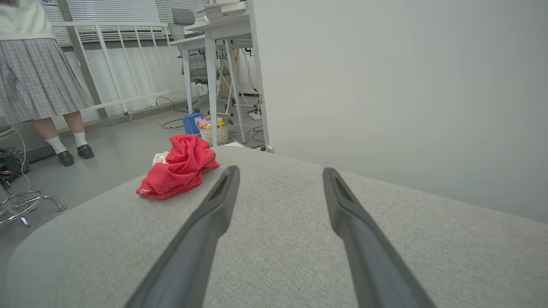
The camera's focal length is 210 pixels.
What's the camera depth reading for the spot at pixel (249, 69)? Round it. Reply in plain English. The camera is separated from the spot at pixel (249, 69) by 292 cm.
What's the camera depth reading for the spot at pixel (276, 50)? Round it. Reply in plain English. The camera is separated from the spot at pixel (276, 50) by 67 cm.
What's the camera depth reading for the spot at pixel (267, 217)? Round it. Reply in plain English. The camera is separated from the spot at pixel (267, 217) by 31 cm.
